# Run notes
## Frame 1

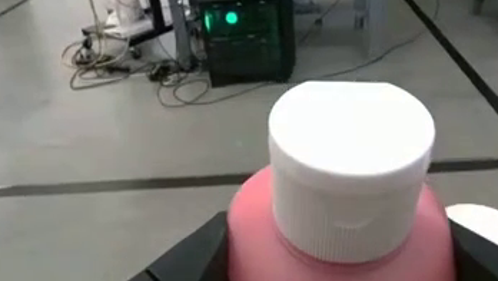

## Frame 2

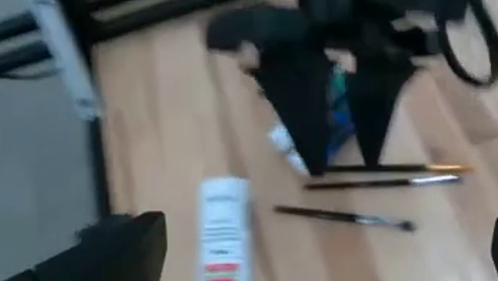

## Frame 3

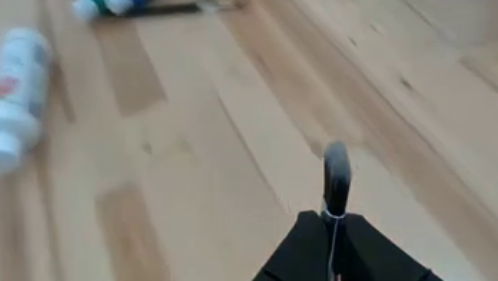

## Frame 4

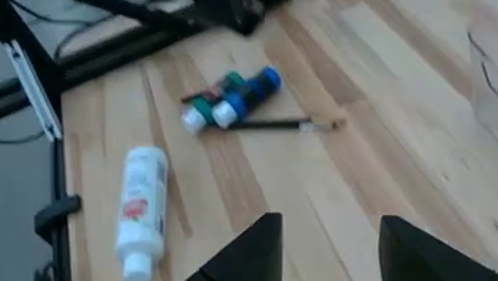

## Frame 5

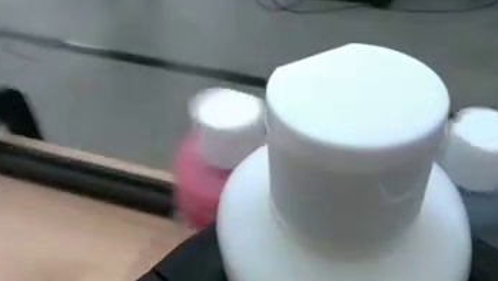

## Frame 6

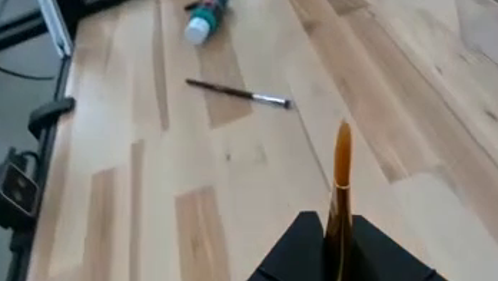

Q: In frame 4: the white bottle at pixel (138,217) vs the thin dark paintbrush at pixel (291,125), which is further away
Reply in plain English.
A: Checking the white bottle at pixel (138,217) against the thin dark paintbrush at pixel (291,125), the farther from the camera turns out to be the thin dark paintbrush.
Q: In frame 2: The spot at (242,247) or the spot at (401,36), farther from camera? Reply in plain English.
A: Of the spot at (242,247) and the spot at (401,36), the camera is farther from the spot at (242,247).
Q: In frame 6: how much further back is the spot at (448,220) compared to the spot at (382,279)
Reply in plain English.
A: From the camera, the spot at (448,220) is more distant than the spot at (382,279) by 0.8 feet.
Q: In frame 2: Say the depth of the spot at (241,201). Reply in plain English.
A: Looking through the camera, the spot at (241,201) is about 1.4 feet away.
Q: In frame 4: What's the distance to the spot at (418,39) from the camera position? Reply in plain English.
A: Judging by eye, the spot at (418,39) is 2.1 feet from the camera.
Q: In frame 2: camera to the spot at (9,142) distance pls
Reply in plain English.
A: The depth of the spot at (9,142) is 5.5 feet.
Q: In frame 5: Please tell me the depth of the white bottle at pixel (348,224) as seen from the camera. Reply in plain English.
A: Measured from the camera, the white bottle at pixel (348,224) is 0.2 feet away.
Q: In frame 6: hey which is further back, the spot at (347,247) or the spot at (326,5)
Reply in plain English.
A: Looking at the spot at (347,247) and the spot at (326,5), the one further back is the spot at (326,5).
